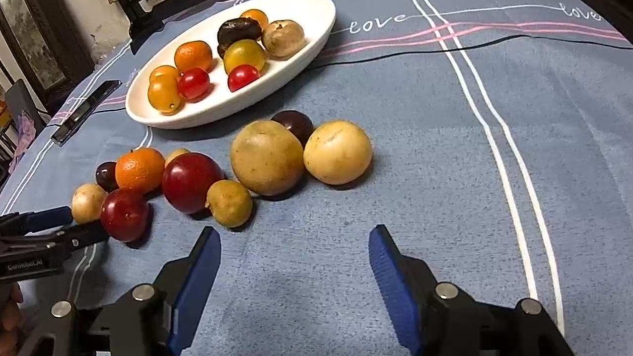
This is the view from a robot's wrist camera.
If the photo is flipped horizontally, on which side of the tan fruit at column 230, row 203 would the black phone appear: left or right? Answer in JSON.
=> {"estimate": "right"}
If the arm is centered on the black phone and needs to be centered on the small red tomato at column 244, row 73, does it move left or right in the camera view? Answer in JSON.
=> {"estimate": "right"}
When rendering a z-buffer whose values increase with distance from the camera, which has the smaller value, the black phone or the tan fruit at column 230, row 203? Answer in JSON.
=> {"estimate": "the tan fruit"}
